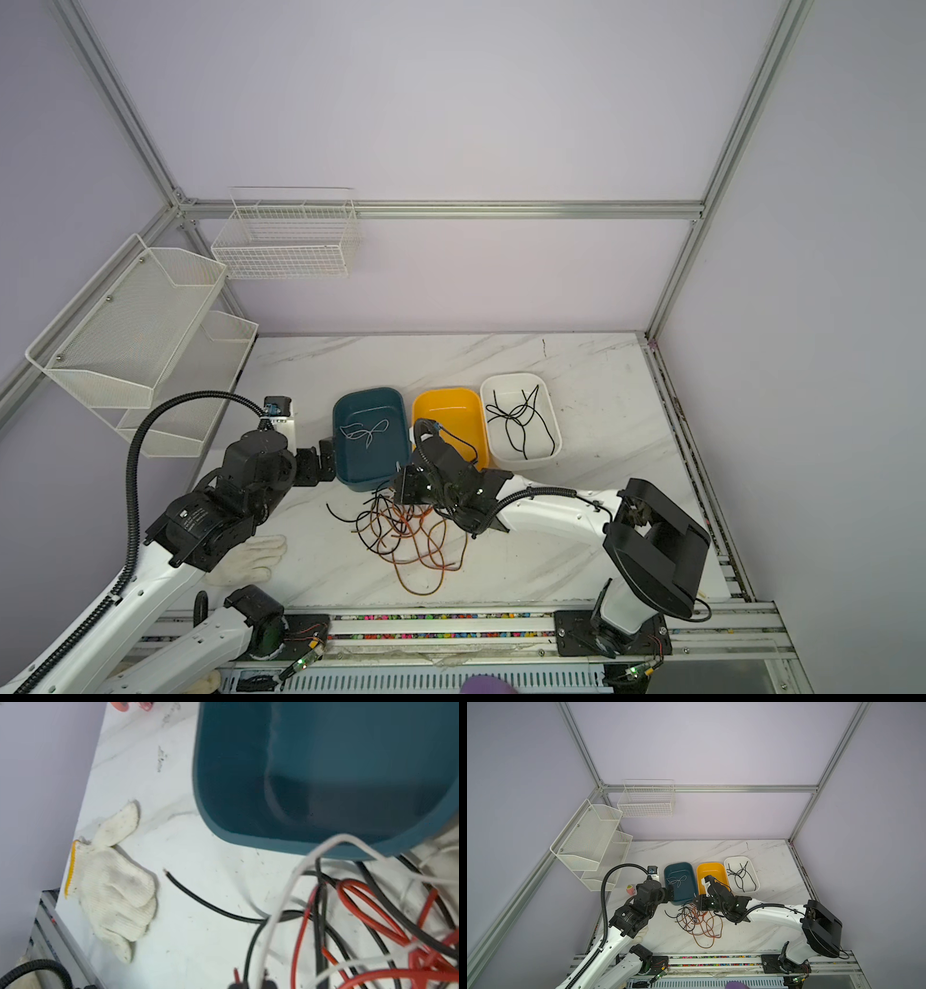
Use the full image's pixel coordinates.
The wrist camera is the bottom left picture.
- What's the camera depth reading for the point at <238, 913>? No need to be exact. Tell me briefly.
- Its depth is about 0.28 meters.
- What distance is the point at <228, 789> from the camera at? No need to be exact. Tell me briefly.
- About 0.24 meters from the camera.
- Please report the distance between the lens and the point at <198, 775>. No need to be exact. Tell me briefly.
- That's 0.23 meters.
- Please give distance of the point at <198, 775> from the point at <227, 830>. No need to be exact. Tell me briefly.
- That's roughly 0.04 meters.
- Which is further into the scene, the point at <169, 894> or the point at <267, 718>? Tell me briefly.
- Looks like the point at <169, 894>.
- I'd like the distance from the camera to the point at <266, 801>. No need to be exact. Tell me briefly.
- It's 0.25 meters away.
